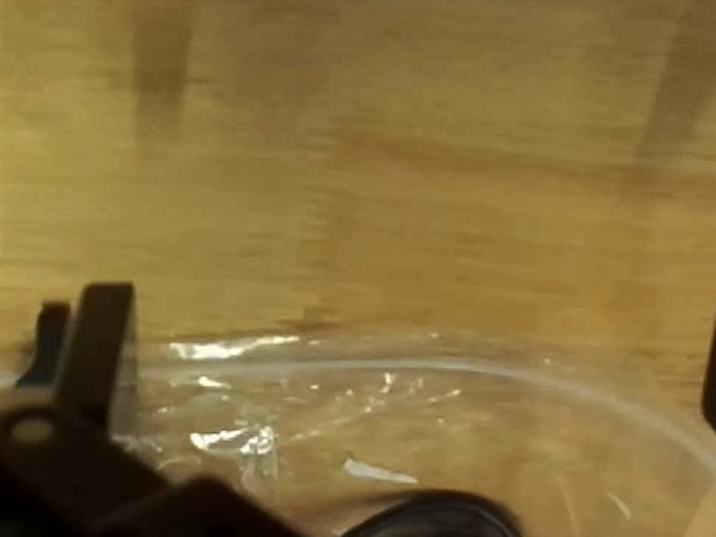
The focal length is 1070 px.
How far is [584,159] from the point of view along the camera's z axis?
20.5 cm

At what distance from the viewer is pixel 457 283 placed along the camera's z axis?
0.734 ft

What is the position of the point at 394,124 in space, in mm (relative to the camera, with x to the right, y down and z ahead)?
(6, -26, 197)

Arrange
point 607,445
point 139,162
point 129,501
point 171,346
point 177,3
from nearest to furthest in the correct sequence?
point 129,501, point 177,3, point 139,162, point 171,346, point 607,445

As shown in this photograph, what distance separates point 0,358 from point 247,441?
60 millimetres

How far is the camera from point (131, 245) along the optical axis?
21.0cm

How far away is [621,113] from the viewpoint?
0.653 feet

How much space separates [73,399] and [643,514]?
0.637ft

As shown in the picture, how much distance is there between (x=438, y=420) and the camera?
252mm

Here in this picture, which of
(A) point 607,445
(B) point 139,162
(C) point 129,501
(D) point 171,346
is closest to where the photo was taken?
(C) point 129,501

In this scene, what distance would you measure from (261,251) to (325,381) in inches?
1.59

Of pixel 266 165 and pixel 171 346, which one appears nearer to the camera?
pixel 266 165

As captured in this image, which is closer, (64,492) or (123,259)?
(64,492)

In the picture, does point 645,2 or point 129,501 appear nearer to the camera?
point 129,501

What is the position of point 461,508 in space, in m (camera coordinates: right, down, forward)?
(0.025, 0.059, 0.268)

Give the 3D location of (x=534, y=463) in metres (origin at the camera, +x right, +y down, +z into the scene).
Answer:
(0.041, 0.046, 0.264)

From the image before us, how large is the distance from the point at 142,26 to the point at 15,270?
0.063m

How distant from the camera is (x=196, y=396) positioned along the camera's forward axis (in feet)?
0.785

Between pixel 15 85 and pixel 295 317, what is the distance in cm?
7.7

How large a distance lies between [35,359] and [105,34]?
0.077 metres

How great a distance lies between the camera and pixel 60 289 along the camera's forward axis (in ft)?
0.708

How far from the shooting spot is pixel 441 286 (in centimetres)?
22.4

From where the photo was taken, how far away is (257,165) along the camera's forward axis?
0.200 metres
